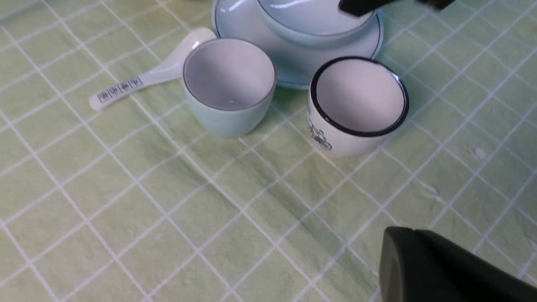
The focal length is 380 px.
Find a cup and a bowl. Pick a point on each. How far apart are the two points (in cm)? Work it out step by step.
Cup: at (357, 95), depth ≈ 32.7 cm
Bowl: at (310, 22), depth ≈ 41.9 cm
Difference across the image ≈ 10.0 cm
Depth difference = 41.9 - 32.7 = 9.2 cm
Total distance = √(difference across the image² + depth difference²) = √(10.0² + 9.2²) = 13.6 cm
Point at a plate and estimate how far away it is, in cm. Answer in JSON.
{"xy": [237, 22], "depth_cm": 40.3}
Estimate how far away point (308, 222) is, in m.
0.321
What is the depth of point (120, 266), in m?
0.291
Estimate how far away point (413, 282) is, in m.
0.086
